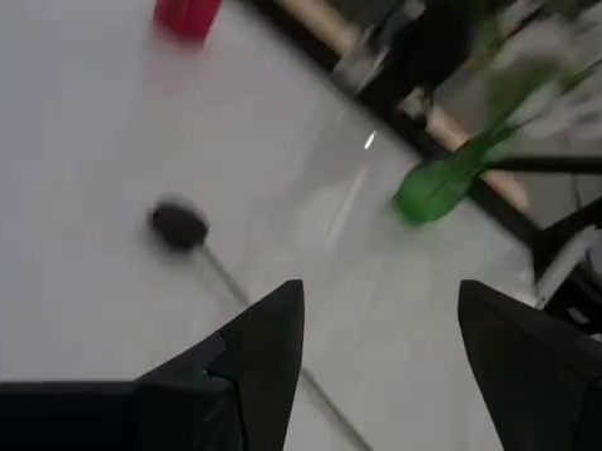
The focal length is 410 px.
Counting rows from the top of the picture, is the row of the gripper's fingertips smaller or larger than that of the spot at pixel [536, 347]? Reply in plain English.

The row number is smaller for the gripper's fingertips.

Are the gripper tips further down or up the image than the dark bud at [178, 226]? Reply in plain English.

In the image, the gripper tips appear further down.

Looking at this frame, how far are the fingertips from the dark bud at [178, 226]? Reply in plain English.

The Euclidean distance from the gripper fingertips to the dark bud at [178, 226] is 252 mm.

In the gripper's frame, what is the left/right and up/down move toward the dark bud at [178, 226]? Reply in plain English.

The in-plane displacement from the gripper axis to the dark bud at [178, 226] amounts to 142 mm to the left and 50 mm down.

